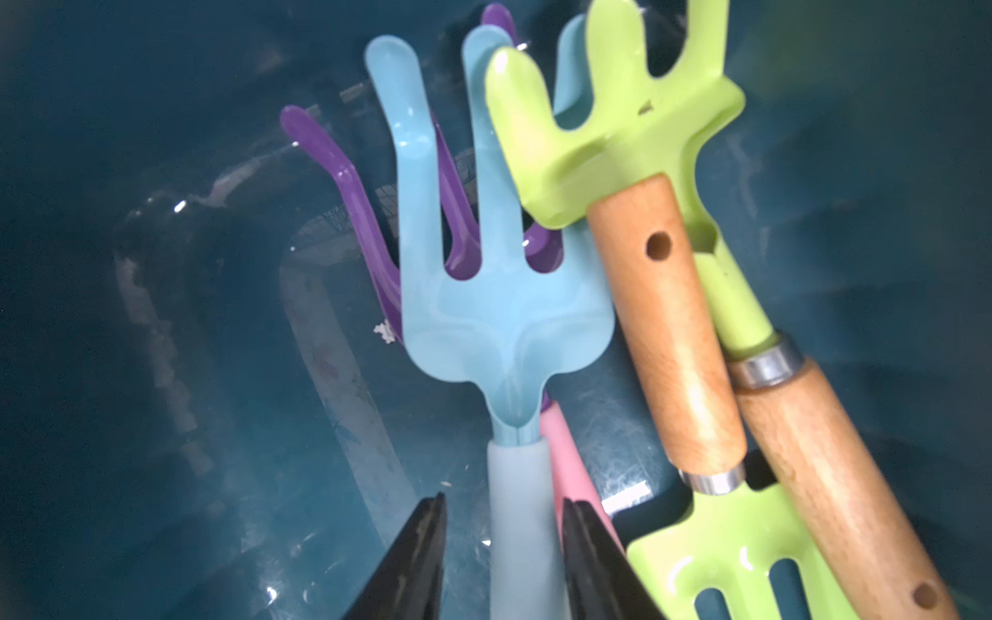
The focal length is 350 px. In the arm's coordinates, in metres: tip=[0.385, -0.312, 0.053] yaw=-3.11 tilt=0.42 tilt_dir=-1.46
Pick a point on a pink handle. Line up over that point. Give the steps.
Pink handle: pixel (570, 476)
Where the gripper would land: (501, 512)
Gap right in the picture ≈ 0.021 m
Gap up in the picture ≈ 0.001 m
Picture right, in the arm's axes = (cos(yaw), sin(yaw)) = (cos(-3.11), sin(-3.11)) = (-1.000, -0.032)
Picture up, in the arm's axes = (-sin(yaw), cos(yaw)) = (0.032, -1.000)
Move = gap right × picture right + gap up × picture up = 0.021 × (-1.000, -0.032) + 0.001 × (0.032, -1.000) = (-0.021, -0.002) m
New position = tip + move = (0.385, -0.312) + (-0.021, -0.002) = (0.364, -0.314) m
Length of the move = √((-0.021)² + (-0.002)²) = 0.021 m
Lined up to begin with (within 0.02 m)? 0.021 ≥ 0.02, so no
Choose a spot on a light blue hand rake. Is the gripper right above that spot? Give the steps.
Light blue hand rake: pixel (514, 326)
Where the gripper would land: (501, 512)
Gap right in the picture ≈ 0.003 m
Gap up in the picture ≈ 0.047 m
Picture right, in the arm's axes = (cos(yaw), sin(yaw)) = (cos(-3.11), sin(-3.11)) = (-1.000, -0.032)
Picture up, in the arm's axes = (-sin(yaw), cos(yaw)) = (0.032, -1.000)
Move = gap right × picture right + gap up × picture up = 0.003 × (-1.000, -0.032) + 0.047 × (0.032, -1.000) = (-0.001, -0.047) m
New position = tip + move = (0.385, -0.312) + (-0.001, -0.047) = (0.384, -0.359) m
Length of the move = √((-0.001)² + (-0.047)²) = 0.047 m
Lined up (within 0.02 m)? 0.047 ≥ 0.02, so no
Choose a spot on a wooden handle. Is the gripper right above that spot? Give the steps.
Wooden handle: pixel (635, 220)
Where the gripper would land: (501, 512)
Gap right in the picture ≈ 0.033 m
Gap up in the picture ≈ 0.073 m
Picture right, in the arm's axes = (cos(yaw), sin(yaw)) = (cos(-3.11), sin(-3.11)) = (-1.000, -0.032)
Picture up, in the arm's axes = (-sin(yaw), cos(yaw)) = (0.032, -1.000)
Move = gap right × picture right + gap up × picture up = 0.033 × (-1.000, -0.032) + 0.073 × (0.032, -1.000) = (-0.031, -0.074) m
New position = tip + move = (0.385, -0.312) + (-0.031, -0.074) = (0.354, -0.386) m
Length of the move = √((-0.031)² + (-0.074)²) = 0.080 m
Lined up (within 0.02 m)? 0.080 ≥ 0.02, so no
